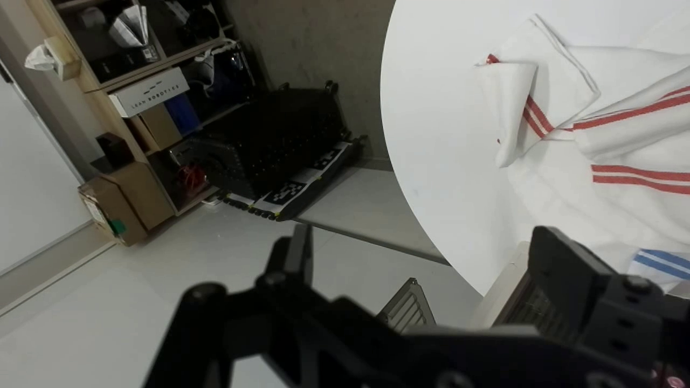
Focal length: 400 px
| distance camera to the spot at (537,343) | 9.4 centimetres |
| measured depth of the spot at (332,196) | 192.3 centimetres |
| spatial distance the spot at (332,196) to the spot at (105,122) | 136.2 centimetres |
| estimated depth of the spot at (105,122) | 220.0 centimetres |
| farther from camera (the spot at (289,191) vs the spot at (458,297)) | the spot at (289,191) |
| the spot at (462,180) depth | 77.2 centimetres |
| the spot at (476,284) depth from viewpoint | 91.7 centimetres |
